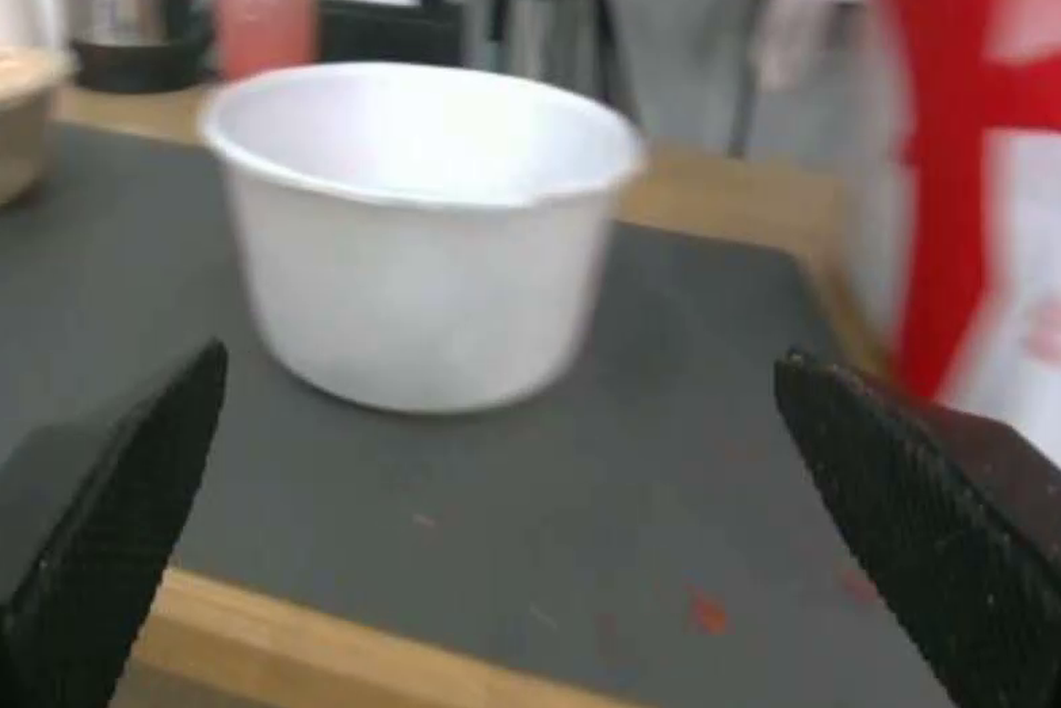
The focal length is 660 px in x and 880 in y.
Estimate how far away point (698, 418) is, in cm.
34.1
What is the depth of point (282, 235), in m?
0.29
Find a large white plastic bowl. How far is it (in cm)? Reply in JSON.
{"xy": [423, 209], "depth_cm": 26.4}
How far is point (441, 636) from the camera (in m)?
0.23
